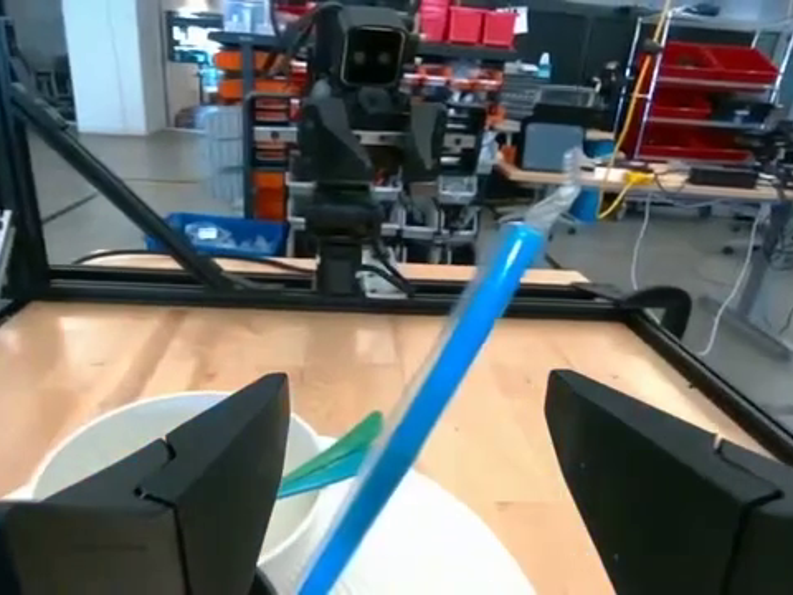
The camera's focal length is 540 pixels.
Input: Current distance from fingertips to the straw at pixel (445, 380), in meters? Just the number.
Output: 0.012
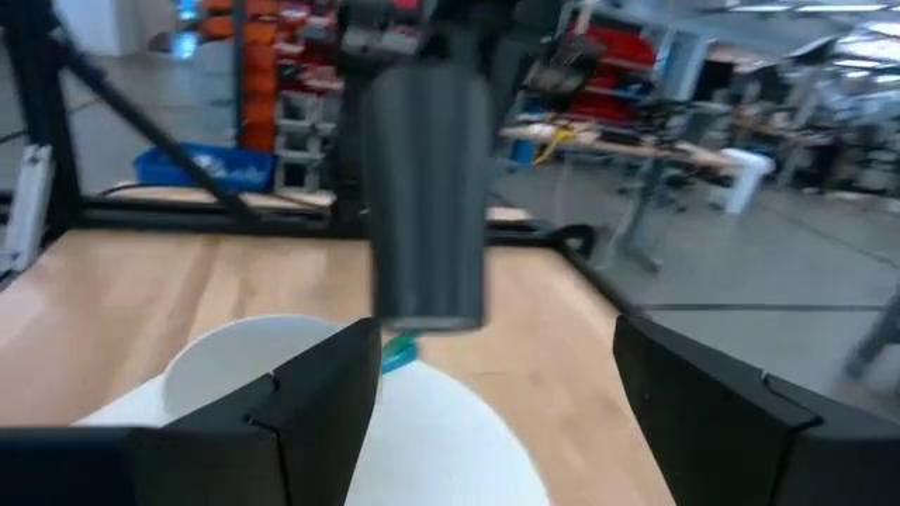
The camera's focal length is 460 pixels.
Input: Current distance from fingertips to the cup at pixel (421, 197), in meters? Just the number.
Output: 0.120
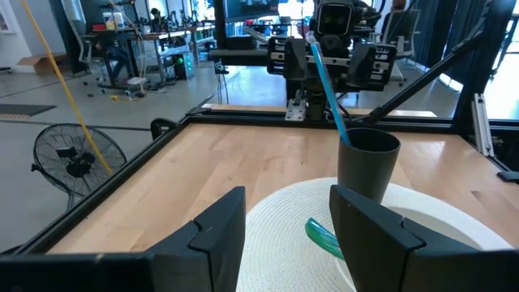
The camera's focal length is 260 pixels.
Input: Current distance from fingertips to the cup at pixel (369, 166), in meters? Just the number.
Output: 0.246
